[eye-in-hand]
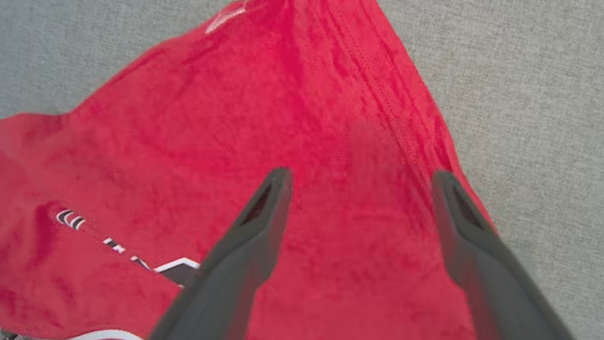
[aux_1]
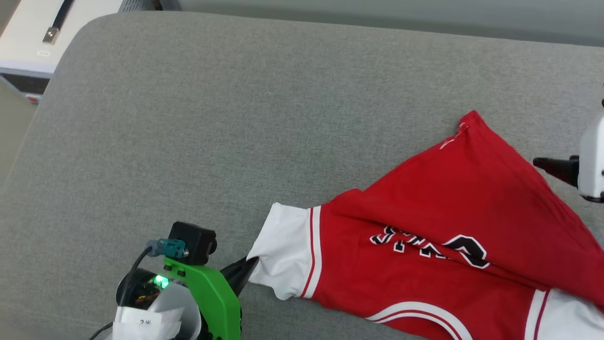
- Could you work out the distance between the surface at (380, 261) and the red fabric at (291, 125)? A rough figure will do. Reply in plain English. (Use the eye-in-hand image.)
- 9cm
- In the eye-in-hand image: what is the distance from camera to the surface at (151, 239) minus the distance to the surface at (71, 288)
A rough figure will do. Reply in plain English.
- That's about -4cm.
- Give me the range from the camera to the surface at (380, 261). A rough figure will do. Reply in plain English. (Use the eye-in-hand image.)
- Roughly 20cm.
